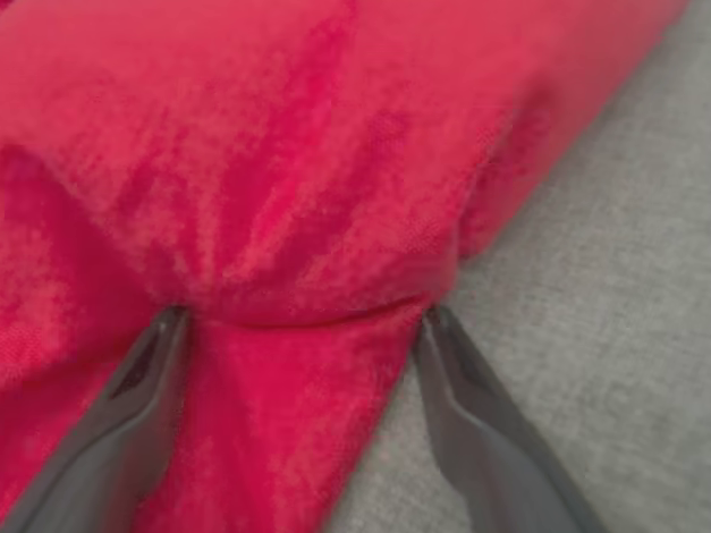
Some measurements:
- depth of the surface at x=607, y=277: 4.0 inches
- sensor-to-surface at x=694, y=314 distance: 3.6 inches
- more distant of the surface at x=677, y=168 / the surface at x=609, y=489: the surface at x=677, y=168
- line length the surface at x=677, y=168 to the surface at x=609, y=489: 2.4 inches
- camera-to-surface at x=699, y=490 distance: 3.1 inches
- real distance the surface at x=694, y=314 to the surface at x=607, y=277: 0.6 inches
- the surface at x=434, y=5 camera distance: 3.5 inches
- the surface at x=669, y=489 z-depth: 3.2 inches
